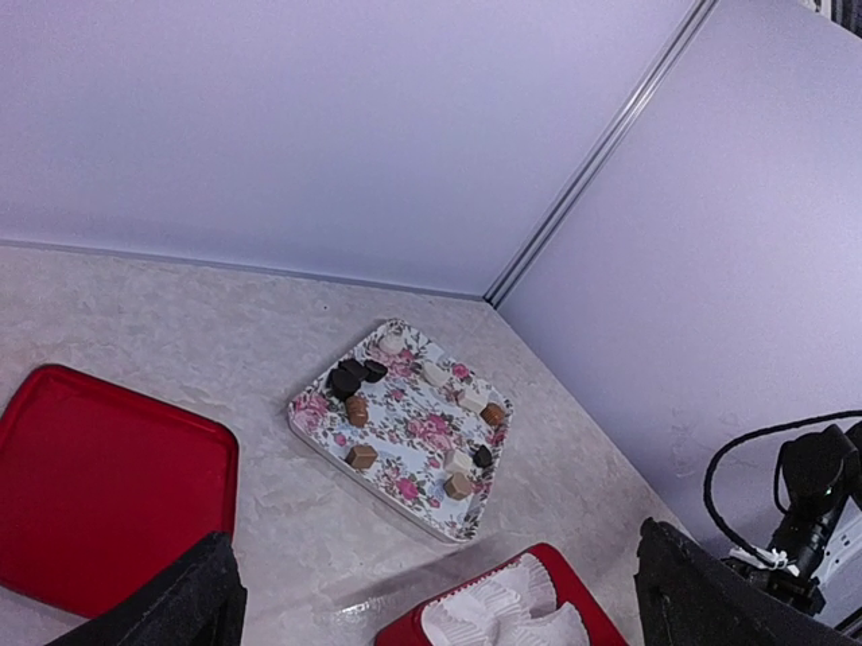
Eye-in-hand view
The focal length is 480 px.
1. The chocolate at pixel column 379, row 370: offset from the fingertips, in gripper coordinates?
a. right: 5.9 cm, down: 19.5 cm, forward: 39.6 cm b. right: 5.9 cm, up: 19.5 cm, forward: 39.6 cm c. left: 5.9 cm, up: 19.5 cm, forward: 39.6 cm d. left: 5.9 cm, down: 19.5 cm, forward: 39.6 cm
d.
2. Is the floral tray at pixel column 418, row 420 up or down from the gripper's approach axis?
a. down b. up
a.
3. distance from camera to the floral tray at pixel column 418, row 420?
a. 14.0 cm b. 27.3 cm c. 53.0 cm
c.
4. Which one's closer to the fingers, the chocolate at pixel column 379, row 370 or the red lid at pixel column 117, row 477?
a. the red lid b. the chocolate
a.
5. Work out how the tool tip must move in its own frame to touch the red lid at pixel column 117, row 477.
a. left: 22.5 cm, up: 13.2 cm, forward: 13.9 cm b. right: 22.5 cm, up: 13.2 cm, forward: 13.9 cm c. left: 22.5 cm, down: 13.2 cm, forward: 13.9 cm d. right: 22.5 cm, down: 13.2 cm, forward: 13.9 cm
c.
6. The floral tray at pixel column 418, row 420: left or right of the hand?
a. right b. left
b.
